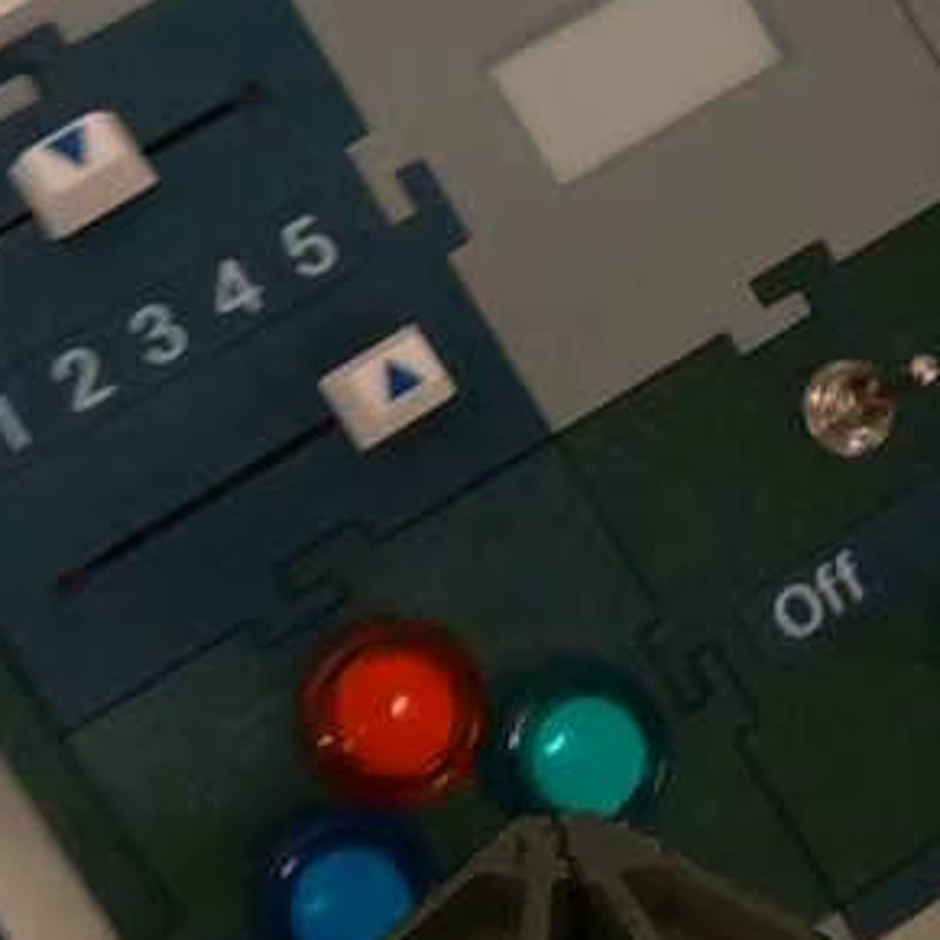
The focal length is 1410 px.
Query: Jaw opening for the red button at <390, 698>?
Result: 31 millimeters
